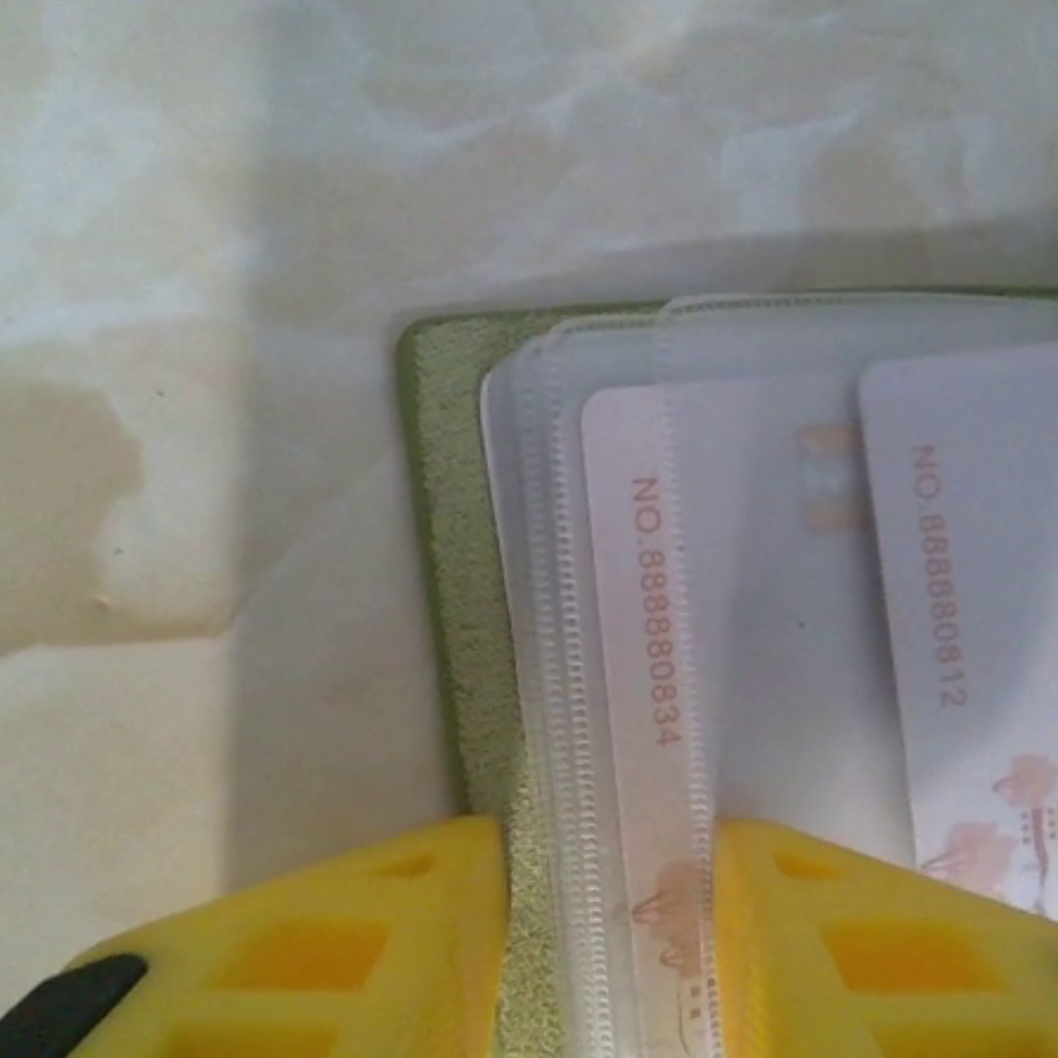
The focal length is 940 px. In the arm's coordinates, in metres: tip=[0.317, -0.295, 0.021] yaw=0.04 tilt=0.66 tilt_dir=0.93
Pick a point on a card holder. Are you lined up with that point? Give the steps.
Card holder: pixel (441, 588)
Where the gripper would land if lowered vertically: (605, 863)
Error right in the image ~ -0.016 m
Error up in the image ~ 0.028 m
Image right, in the arm's axes = (cos(yaw), sin(yaw)) = (cos(0.04), sin(0.04)) = (0.999, 0.040)
Image up, in the arm's axes = (-sin(yaw), cos(yaw)) = (-0.040, 0.999)
Move = error right * image right + error up * image up = -0.016 * (0.999, 0.040) + 0.028 * (-0.040, 0.999) = (-0.017, 0.027) m
Target = tip + move = (0.317, -0.295) + (-0.017, 0.027) = (0.300, -0.268) m
Length of the move = sqrt((-0.017)**2 + 0.027**2) = 0.032 m
Lined up (within 0.02 m)? 0.032 >= 0.02, so no
